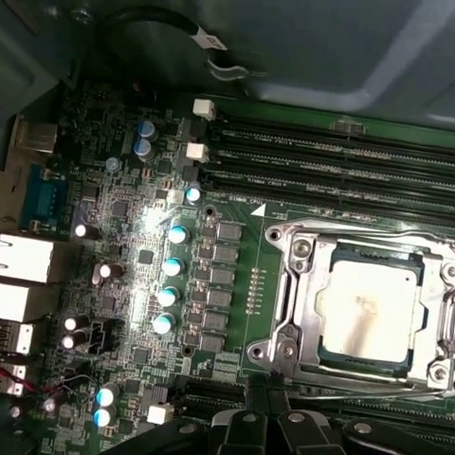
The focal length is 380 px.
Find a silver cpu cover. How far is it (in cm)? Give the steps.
Pixel: (366, 322)
Opposite edges: (355, 392), (373, 229)
Size in pixels = √((373 - 355)² + (392 - 229)²) = 164 px
Real size ≈ 7.6 cm
Depth = focal length × real size / size in pixels = 380 × 7.6 / 164 = 17.6 cm
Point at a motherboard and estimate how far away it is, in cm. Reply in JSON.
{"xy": [202, 206], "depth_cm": 18.0}
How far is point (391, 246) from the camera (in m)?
0.174
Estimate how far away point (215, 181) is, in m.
0.175
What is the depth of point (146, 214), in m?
0.180
